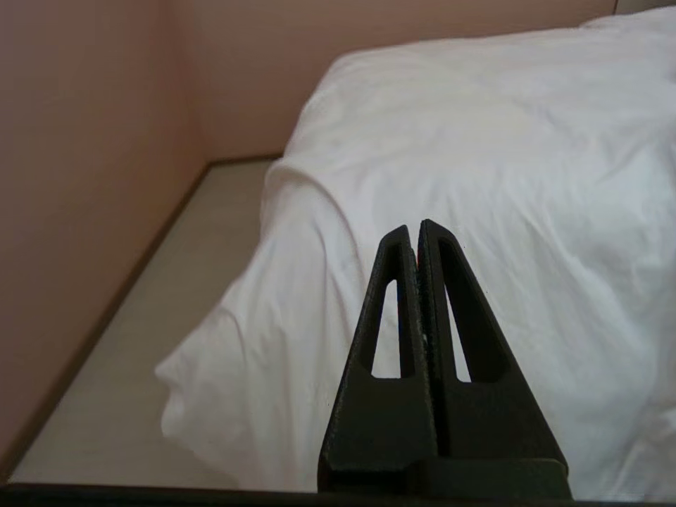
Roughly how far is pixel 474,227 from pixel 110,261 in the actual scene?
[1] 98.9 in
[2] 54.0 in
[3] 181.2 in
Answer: 2
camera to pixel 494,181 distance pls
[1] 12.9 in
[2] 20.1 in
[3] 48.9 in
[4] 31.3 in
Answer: 2
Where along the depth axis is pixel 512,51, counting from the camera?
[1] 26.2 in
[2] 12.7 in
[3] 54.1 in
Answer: 3
